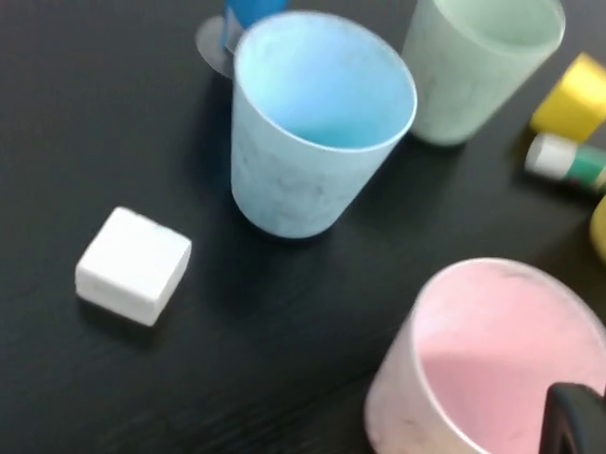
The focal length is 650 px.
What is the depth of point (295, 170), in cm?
26.9
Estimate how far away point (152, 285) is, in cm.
27.6
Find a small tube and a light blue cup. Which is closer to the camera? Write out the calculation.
Small tube: at (576, 164), depth ≈ 42.1 cm
Light blue cup: at (319, 117), depth ≈ 32.6 cm
Comparison: 32.6 < 42.1
Closer to the camera: light blue cup
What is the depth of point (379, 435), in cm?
27.4
